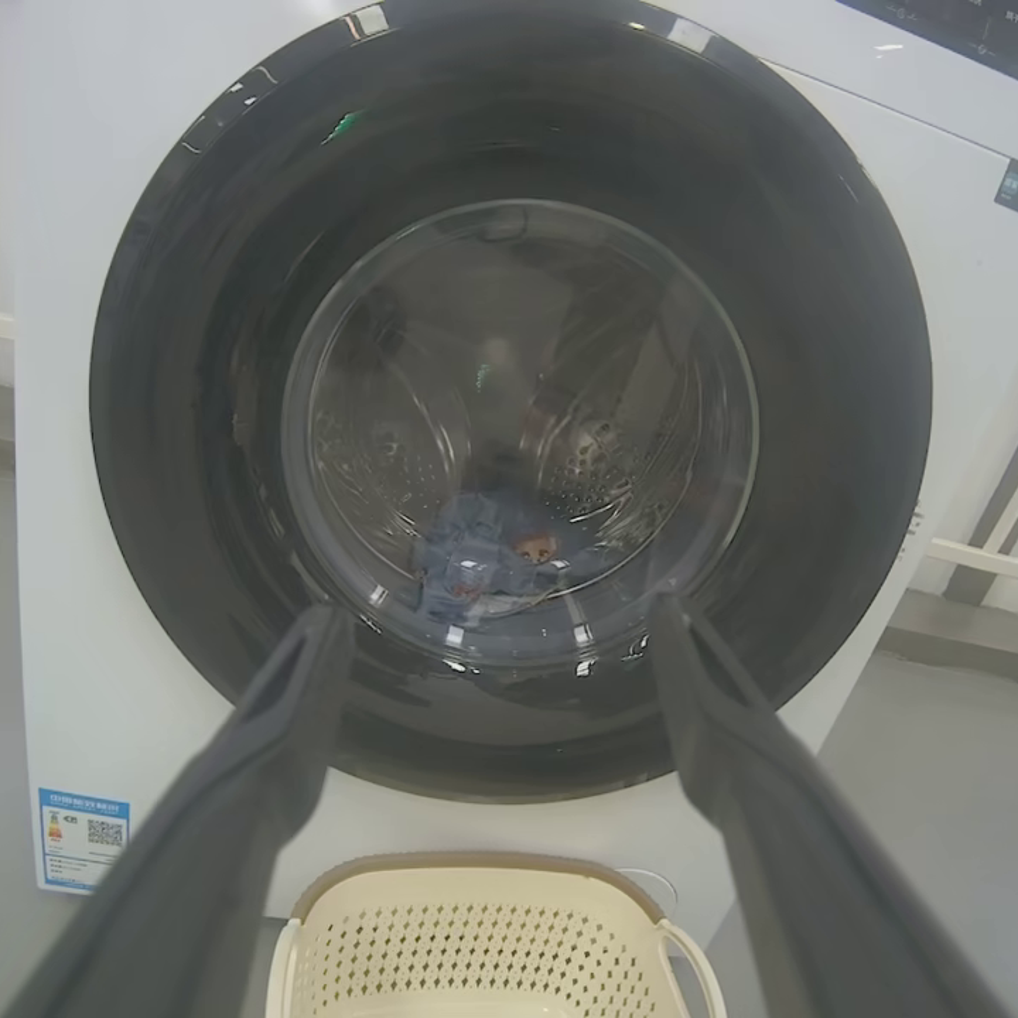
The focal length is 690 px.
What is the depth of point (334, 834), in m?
0.54
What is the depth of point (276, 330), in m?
0.39
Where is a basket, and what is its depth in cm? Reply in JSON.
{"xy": [427, 935], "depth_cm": 55.7}
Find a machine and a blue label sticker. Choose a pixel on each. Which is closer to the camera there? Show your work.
Machine: pixel (535, 291), depth ≈ 41.3 cm
Blue label sticker: pixel (82, 817), depth ≈ 51.5 cm
Depths: 41.3 < 51.5
Closer: machine
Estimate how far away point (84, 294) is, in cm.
36.8
